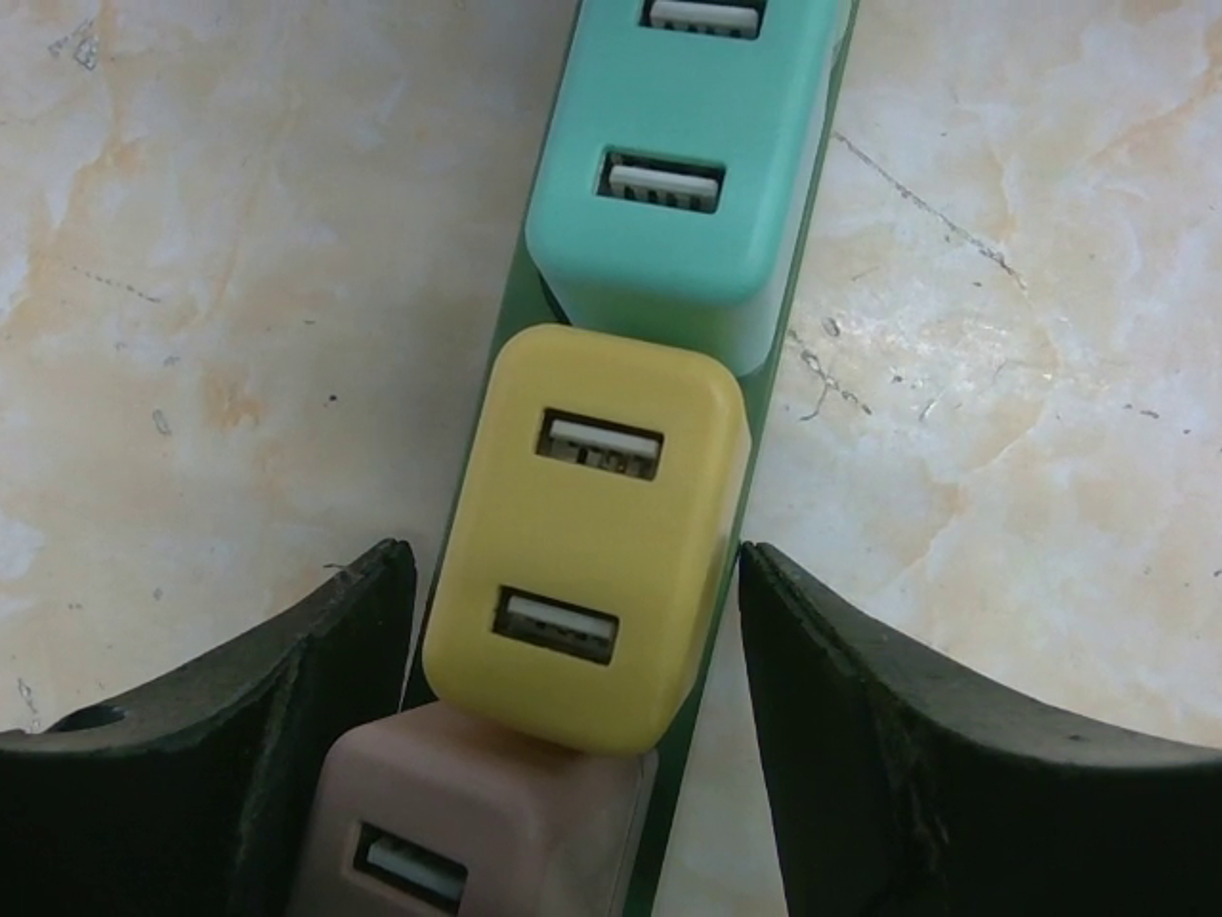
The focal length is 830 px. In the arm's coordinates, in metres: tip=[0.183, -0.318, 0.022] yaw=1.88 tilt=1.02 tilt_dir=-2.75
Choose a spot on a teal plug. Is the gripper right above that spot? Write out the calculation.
Teal plug: at (690, 115)
Spot straight below the gripper: (576, 565)
Offset right in the image ≈ 0.020 m
Offset up in the image ≈ 0.042 m
Image right, in the arm's axes = (cos(yaw), sin(yaw)) = (cos(1.88), sin(1.88)) = (-0.304, 0.953)
Image up, in the arm's axes = (-sin(yaw), cos(yaw)) = (-0.953, -0.304)
Move = offset right × image right + offset up × image up = 0.020 × (-0.304, 0.953) + 0.042 × (-0.953, -0.304) = (-0.046, 0.006) m
Target = tip + move = (0.183, -0.318) + (-0.046, 0.006) = (0.137, -0.312) m
Length of the move = √((-0.046)² + 0.006²) = 0.046 m
Lined up (within 0.02 m)? 0.046 ≥ 0.02, so no
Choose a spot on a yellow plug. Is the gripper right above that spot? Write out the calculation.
Yellow plug: at (583, 568)
Spot straight below the gripper: (576, 565)
Offset right in the image ≈ 0.009 m
Offset up in the image ≈ -0.002 m
Image right, in the arm's axes = (cos(yaw), sin(yaw)) = (cos(1.88), sin(1.88)) = (-0.304, 0.953)
Image up, in the arm's axes = (-sin(yaw), cos(yaw)) = (-0.953, -0.304)
Move = offset right × image right + offset up × image up = 0.009 × (-0.304, 0.953) + (-0.002) × (-0.953, -0.304) = (-0.001, 0.009) m
Target = tip + move = (0.183, -0.318) + (-0.001, 0.009) = (0.182, -0.309) m
Length of the move = √((-0.001)² + 0.009²) = 0.009 m
Lined up (within 0.02 m)? 0.009 < 0.02, so yes
